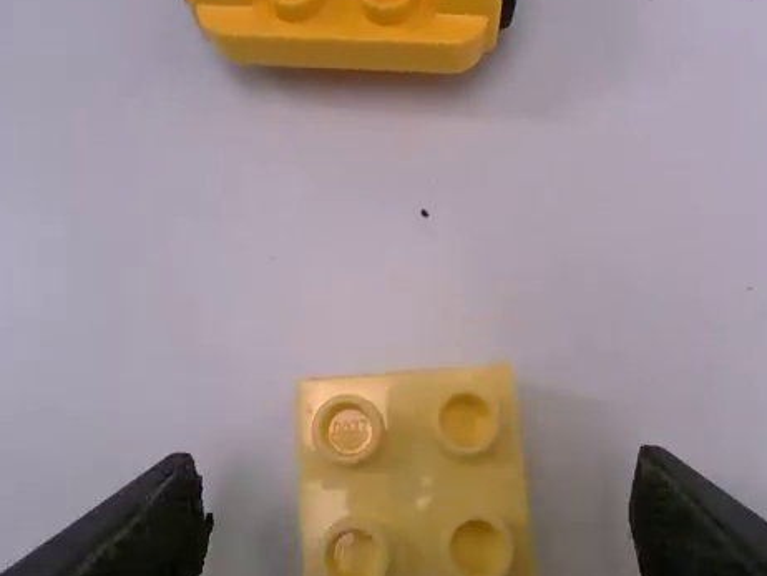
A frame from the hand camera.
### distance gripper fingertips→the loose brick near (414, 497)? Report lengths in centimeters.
0.7 cm

